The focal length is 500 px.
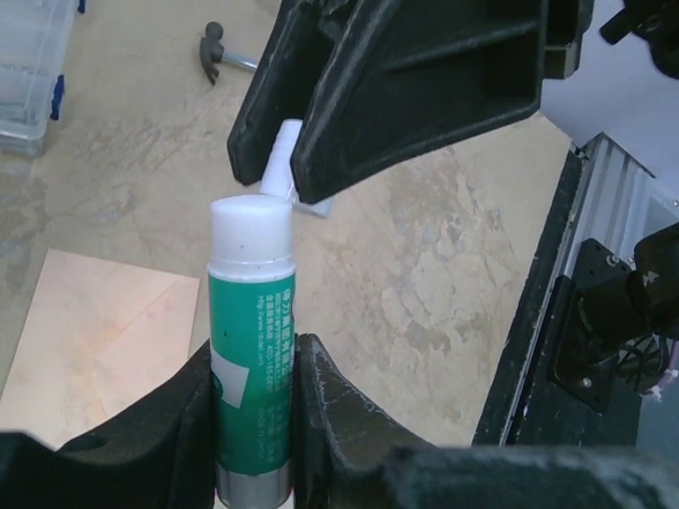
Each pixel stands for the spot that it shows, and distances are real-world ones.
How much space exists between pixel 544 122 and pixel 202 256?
51.3 centimetres

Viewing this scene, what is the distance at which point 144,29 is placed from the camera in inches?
18.11

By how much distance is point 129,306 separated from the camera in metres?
0.35

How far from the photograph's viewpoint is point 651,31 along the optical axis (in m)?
0.22

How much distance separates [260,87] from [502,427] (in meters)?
0.42

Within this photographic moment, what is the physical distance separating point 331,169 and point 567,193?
609 millimetres

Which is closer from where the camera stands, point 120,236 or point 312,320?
point 120,236

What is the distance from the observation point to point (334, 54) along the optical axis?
116 millimetres

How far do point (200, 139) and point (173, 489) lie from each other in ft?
1.33

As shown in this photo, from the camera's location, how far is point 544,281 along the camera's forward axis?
1.849 ft

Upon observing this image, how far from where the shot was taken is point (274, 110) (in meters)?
0.13

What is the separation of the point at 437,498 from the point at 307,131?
0.09 m

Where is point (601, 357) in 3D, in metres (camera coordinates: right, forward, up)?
(0.261, 0.521, -0.104)

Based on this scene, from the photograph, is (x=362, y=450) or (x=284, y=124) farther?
(x=284, y=124)

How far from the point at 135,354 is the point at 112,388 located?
0.03 meters

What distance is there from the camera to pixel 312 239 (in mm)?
448

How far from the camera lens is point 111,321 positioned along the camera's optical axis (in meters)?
0.34

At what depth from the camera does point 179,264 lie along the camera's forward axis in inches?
15.05

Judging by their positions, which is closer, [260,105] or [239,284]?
[239,284]

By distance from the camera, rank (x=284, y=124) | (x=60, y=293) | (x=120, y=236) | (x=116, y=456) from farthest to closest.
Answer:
(x=120, y=236) → (x=60, y=293) → (x=284, y=124) → (x=116, y=456)

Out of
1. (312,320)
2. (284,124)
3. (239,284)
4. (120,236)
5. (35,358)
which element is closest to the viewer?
(239,284)

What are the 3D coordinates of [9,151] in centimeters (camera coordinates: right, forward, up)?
(-25.1, 35.3, 7.8)

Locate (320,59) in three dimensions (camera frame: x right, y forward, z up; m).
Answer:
(-0.006, 0.143, 0.056)
